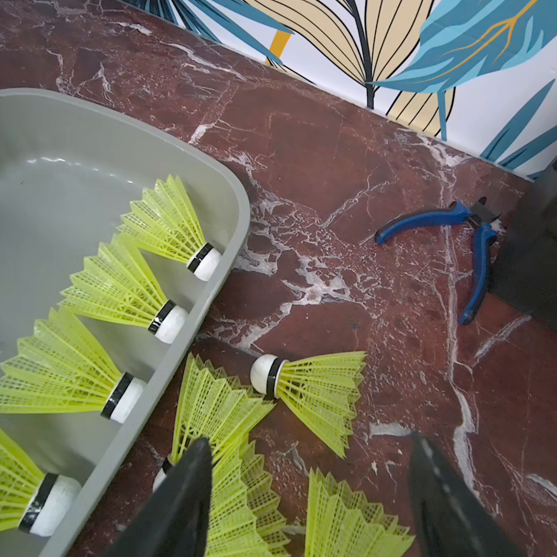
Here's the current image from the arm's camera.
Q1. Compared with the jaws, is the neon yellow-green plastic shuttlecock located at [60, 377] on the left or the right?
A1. Left.

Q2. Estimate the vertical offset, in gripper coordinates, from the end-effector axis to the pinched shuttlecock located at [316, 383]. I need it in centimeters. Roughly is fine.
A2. 8 cm down.

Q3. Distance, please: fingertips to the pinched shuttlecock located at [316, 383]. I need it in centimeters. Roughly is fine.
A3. 13 cm.

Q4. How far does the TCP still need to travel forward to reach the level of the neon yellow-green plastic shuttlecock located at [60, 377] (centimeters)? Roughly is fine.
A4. 9 cm.

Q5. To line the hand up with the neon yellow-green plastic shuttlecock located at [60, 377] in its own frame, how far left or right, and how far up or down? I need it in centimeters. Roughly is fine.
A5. 15 cm to the left; 6 cm down.

